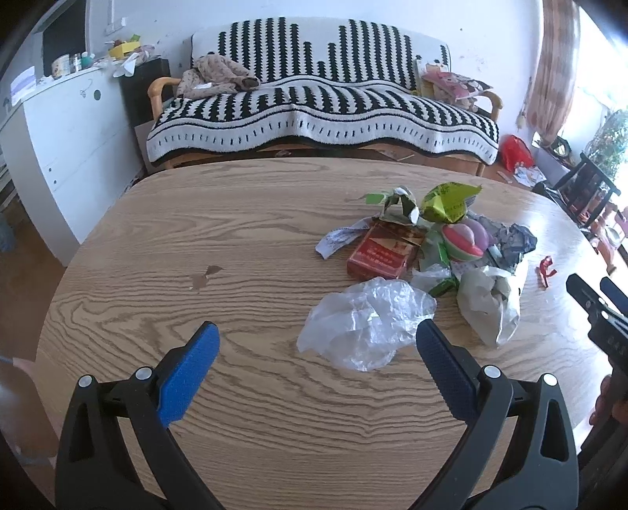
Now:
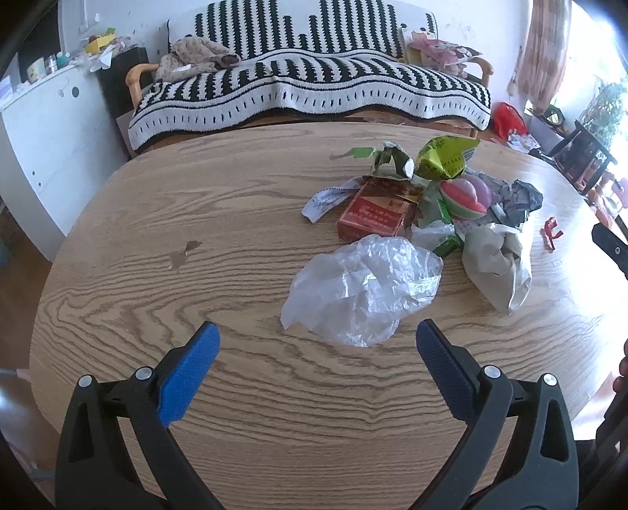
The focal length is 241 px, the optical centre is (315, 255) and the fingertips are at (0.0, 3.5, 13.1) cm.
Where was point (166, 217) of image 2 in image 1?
[188, 239]
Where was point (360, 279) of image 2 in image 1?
[365, 316]
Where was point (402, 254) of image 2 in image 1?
[401, 296]
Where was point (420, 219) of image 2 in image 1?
[421, 260]
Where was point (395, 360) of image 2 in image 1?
[390, 385]
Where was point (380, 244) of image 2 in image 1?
[384, 287]
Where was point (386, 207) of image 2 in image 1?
[391, 248]
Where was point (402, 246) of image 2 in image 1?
[402, 289]
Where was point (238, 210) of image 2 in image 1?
[257, 241]
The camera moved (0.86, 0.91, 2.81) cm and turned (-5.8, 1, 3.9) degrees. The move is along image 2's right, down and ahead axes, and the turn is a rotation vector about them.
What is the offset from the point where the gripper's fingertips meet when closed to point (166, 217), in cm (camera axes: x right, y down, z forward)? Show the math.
Same point in image 1: (188, 239)
Lens distortion: too large to triangulate
Depth ~ 26.1 cm
Right of the camera ~ -18.8 cm
Down from the camera ~ -4.8 cm
Offset = (right, down, depth) - fingertips = (-18.8, -4.8, 26.1) - (0.0, 3.5, 13.1) = (-18.8, -8.3, 13.0) cm
Would closing now pinch that exact spot? no
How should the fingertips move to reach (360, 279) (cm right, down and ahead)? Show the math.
Same point in image 1: (365, 316)
Lens distortion: small
Without the rotation = (365, 316) rotated by (5.8, -1, -3.9) degrees = (363, 287)
Shift in y = 287 - 279 = 8 px, too small to triangulate
Depth ~ 13.3 cm
Right of the camera = (x - centre x) * depth / focal length = (360 - 315) * 13.3 / 241 = 2.5 cm
Down from the camera = (y - centre y) * depth / focal length = (279 - 255) * 13.3 / 241 = 1.3 cm
Offset = (right, down, depth) - fingertips = (2.5, 1.3, 13.3) - (0.0, 3.5, 13.1) = (2.5, -2.2, 0.2) cm
Would closing now pinch that exact spot? no
